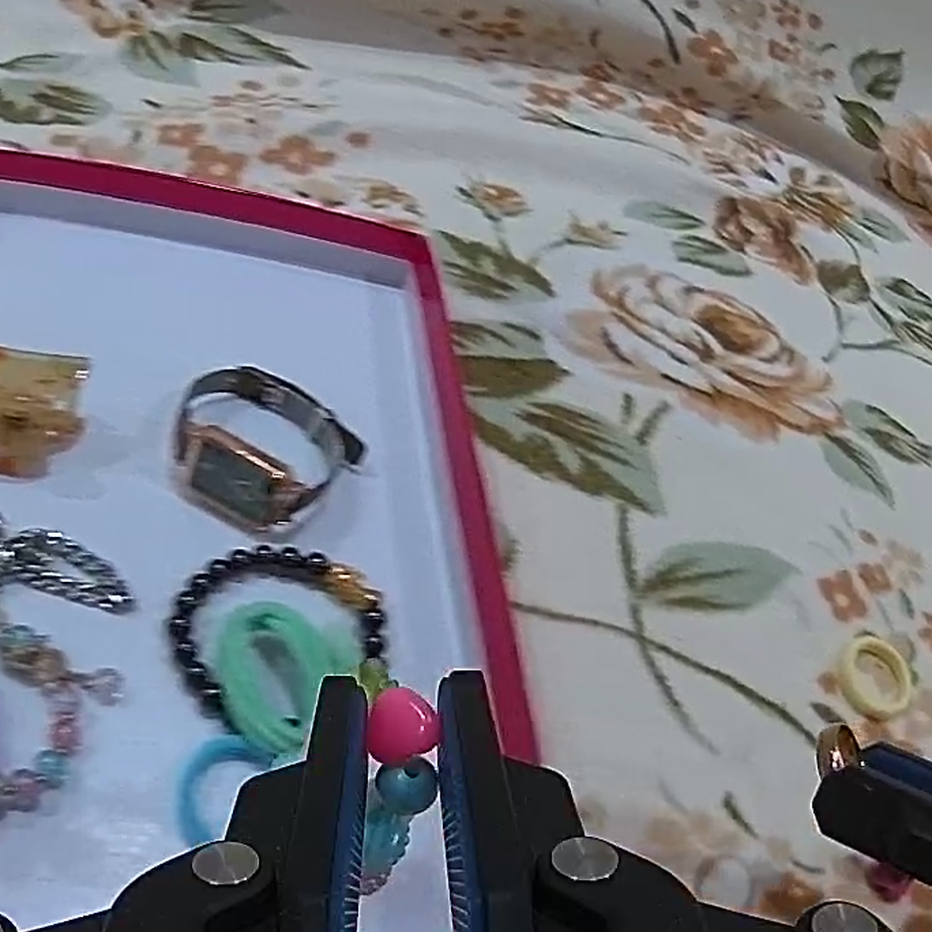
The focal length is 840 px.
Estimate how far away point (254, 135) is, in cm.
40.7
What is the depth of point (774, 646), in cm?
29.6
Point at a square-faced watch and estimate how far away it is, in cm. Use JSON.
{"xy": [225, 473], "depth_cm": 25.3}
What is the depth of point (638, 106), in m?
0.531
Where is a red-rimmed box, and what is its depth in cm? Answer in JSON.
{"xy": [157, 277], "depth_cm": 32.1}
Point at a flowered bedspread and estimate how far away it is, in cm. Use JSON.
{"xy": [800, 160], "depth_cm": 57.0}
